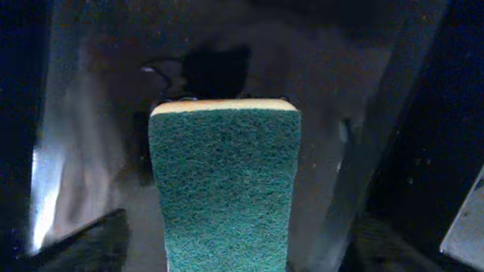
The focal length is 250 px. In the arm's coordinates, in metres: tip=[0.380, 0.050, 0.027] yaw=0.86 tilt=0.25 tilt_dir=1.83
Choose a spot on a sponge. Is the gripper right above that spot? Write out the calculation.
Sponge: at (223, 181)
Where the gripper would land: (240, 223)
Offset right in the picture ≈ -0.006 m
Offset up in the picture ≈ 0.020 m
Picture right, in the arm's axes = (cos(yaw), sin(yaw)) = (cos(0.86), sin(0.86)) = (0.652, 0.758)
Picture up, in the arm's axes = (-sin(yaw), cos(yaw)) = (-0.758, 0.652)
Move = offset right × picture right + offset up × picture up = -0.006 × (0.652, 0.758) + 0.020 × (-0.758, 0.652) = (-0.019, 0.008) m
New position = tip + move = (0.380, 0.050) + (-0.019, 0.008) = (0.361, 0.058) m
Length of the move = √((-0.019)² + 0.008²) = 0.021 m
Lined up (within 0.02 m)? 0.021 ≥ 0.02, so no
